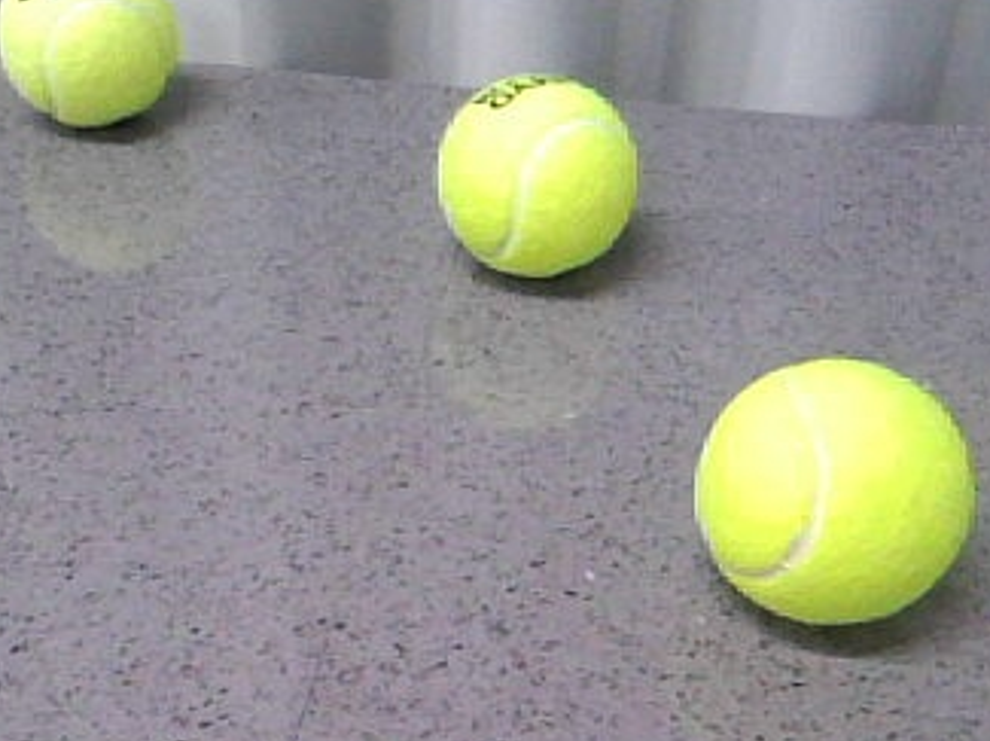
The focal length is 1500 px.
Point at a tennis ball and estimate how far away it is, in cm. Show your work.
Location: (836, 480)
Opposite edges: (696, 490), (973, 490)
Size in the image = 973 - 696 = 277 px
Real size ≈ 6.6 cm
Depth = focal length · real size / size in the image = 1500 · 6.6 / 277 = 35.7 cm
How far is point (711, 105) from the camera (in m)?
0.662
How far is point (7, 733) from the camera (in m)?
0.354
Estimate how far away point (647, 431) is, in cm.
45.4
